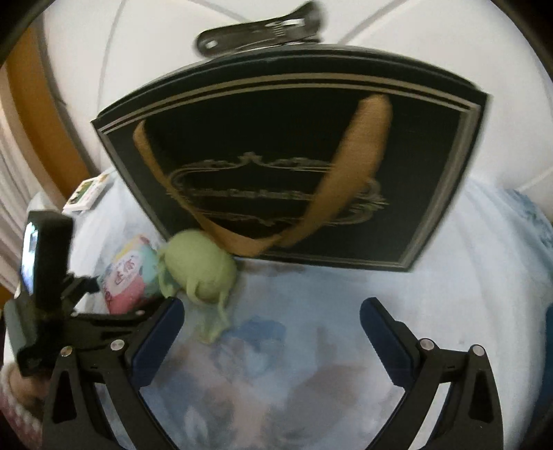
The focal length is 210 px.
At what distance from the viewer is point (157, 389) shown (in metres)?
0.142

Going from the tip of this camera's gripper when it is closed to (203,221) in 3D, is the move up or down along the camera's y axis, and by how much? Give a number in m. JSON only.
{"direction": "up", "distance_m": 0.048}

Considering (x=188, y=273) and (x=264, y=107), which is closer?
(x=264, y=107)

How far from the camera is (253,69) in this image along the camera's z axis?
0.075 m

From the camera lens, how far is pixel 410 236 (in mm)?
139

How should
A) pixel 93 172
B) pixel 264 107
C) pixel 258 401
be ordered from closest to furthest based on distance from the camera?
pixel 264 107, pixel 258 401, pixel 93 172

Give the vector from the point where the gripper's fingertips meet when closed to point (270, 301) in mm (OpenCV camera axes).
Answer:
(-3, 23, 60)

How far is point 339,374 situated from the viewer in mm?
138

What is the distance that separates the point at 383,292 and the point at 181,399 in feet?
0.689

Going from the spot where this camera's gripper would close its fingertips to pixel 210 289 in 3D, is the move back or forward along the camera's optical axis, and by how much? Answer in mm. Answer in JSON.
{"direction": "forward", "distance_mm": 34}

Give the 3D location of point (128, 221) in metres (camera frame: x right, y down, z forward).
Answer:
(-0.240, -0.024, 0.299)

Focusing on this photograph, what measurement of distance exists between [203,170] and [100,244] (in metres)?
0.294

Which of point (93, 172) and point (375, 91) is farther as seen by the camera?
point (93, 172)

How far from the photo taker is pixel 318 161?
108mm

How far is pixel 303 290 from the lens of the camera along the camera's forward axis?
7.52 inches

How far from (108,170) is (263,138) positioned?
62.3 centimetres

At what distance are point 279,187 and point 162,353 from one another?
0.114 m

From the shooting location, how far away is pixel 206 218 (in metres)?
0.166

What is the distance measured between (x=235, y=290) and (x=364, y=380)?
145 mm

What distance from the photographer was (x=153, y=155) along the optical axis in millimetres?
120

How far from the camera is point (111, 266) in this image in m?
0.188

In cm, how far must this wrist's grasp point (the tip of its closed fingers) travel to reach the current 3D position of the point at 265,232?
6.2

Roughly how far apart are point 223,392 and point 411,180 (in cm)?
20.6

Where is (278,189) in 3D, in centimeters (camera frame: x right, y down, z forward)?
(0.4, -2.9, 13.2)

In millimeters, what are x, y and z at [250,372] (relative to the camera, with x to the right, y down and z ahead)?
(-18, 113, 150)

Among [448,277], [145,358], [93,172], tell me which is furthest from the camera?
[93,172]

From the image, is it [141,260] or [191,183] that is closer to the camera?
[191,183]
